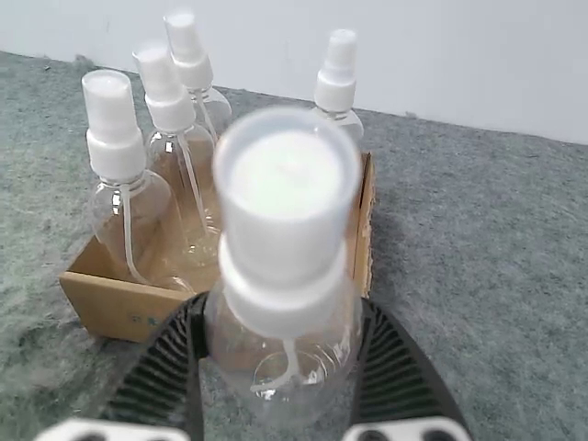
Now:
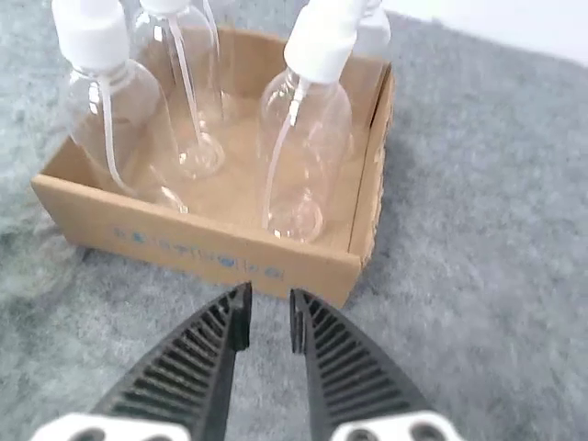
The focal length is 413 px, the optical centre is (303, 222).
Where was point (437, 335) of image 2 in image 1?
hidden
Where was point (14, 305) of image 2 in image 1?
[38, 396]
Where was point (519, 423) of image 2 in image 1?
out of view
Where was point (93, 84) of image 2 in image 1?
[116, 192]
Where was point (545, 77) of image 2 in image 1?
[514, 151]
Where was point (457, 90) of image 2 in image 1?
[436, 170]
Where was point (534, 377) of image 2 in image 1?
[543, 430]
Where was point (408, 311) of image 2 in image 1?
hidden
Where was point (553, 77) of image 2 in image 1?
[522, 151]
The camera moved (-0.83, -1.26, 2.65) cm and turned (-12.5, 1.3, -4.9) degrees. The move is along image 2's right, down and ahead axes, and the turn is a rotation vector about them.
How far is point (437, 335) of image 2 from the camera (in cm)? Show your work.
Same point in image 1: hidden, so can't triangulate
Depth ≈ 25.3 cm
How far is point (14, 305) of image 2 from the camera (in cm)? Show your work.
Same point in image 1: (38, 396)
Lens distortion: small
Without the rotation = (38, 396) rotated by (12.5, -1.3, 4.9) degrees = (31, 277)
Parallax in y = 277 − 305 = -28 px
Pixels from centre = 277 − 222 = 55 px
Depth = (focal length × move down − pixels from centre × move ahead) ÷ parallax = (413 × (-1.26) − 55 × 2.65) ÷ (-28) = (-520.38 − 145.75) ÷ (-28) = -666.13 ÷ (-28) = 23.8 cm
